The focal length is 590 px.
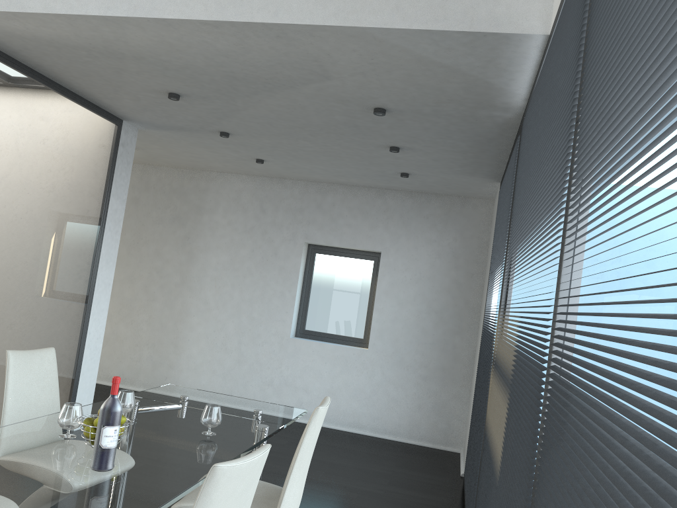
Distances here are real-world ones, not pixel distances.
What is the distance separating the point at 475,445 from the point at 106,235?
3.47 meters

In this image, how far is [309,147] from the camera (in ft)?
16.8

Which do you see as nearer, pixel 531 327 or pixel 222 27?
pixel 531 327

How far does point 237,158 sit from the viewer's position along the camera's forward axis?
19.8ft

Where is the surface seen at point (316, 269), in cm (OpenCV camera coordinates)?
(-26, 18, 688)

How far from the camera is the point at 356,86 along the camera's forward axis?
11.5ft

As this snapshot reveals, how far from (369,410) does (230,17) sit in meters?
4.63

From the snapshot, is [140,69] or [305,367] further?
[305,367]

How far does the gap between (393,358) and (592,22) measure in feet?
17.2

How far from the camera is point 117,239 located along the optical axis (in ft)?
17.2

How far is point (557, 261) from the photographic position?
5.64ft

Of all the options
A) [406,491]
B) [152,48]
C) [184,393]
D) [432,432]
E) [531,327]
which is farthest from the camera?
[432,432]

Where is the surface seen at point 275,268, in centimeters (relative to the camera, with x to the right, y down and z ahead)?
(-73, 16, 675)

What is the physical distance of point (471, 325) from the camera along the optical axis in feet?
20.5

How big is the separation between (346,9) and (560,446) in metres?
2.22

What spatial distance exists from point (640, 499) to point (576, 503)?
0.30 m

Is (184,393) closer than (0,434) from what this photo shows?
No

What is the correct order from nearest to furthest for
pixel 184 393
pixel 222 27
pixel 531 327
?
pixel 531 327 → pixel 222 27 → pixel 184 393

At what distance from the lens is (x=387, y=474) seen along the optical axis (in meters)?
5.02

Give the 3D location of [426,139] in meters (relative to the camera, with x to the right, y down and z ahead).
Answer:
(0.66, -0.85, 4.39)

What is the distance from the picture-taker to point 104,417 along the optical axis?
206 centimetres

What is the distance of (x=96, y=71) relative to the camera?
3882 mm

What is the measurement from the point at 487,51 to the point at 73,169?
3.32 metres
